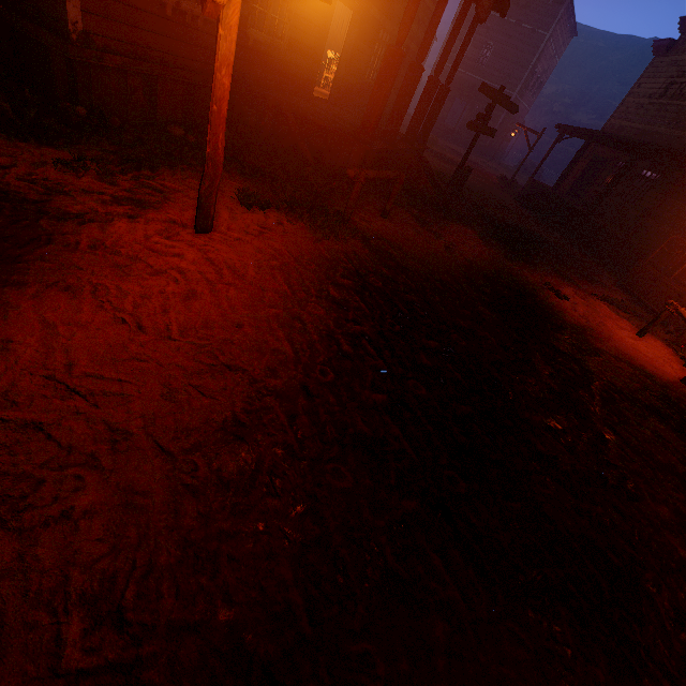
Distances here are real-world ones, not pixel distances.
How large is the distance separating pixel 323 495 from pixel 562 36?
42.4 m

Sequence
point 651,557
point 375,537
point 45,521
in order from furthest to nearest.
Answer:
point 651,557, point 375,537, point 45,521

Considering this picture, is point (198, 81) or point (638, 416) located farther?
point (198, 81)

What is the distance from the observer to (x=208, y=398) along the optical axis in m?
2.52

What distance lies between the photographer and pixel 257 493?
2145 mm

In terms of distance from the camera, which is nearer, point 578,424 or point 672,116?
point 578,424

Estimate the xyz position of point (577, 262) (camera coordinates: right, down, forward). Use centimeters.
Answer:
(781, -270, 1144)

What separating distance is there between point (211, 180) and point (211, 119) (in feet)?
1.95

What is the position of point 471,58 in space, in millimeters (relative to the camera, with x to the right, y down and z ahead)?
(11086, -24631, 29688)

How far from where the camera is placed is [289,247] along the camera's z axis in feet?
15.7

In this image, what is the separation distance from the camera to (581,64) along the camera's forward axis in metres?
55.3

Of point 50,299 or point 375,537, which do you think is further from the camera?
point 50,299

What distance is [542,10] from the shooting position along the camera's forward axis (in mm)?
26219

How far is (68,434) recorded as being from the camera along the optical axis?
1988 millimetres

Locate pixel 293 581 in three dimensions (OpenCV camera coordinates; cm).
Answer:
(-27, 130, 187)

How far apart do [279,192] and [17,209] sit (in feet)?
12.2

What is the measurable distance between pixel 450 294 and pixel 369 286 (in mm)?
1634

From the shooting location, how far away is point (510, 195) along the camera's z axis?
1855 cm

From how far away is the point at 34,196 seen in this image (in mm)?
3555

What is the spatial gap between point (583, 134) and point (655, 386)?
54.2 ft

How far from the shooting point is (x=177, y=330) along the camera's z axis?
9.44ft

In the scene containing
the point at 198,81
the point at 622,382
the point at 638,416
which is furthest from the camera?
the point at 198,81

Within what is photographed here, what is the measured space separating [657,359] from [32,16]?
38.4ft
